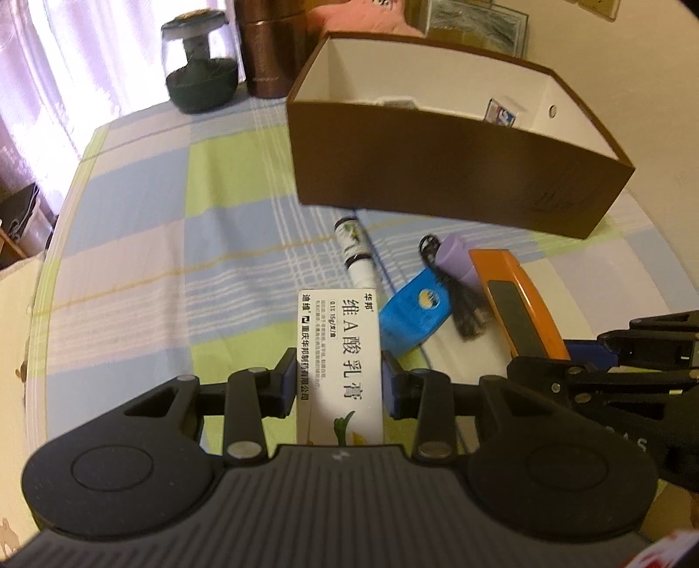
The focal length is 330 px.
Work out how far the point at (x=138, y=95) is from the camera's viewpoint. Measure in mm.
1061 millimeters.
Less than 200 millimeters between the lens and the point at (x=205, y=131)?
No.
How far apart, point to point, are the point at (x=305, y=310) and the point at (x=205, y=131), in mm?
387 millimeters.
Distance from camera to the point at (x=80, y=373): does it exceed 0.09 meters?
Yes.
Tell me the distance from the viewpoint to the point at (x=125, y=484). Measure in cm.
4.2 centimeters.
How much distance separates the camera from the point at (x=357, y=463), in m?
0.057 meters.
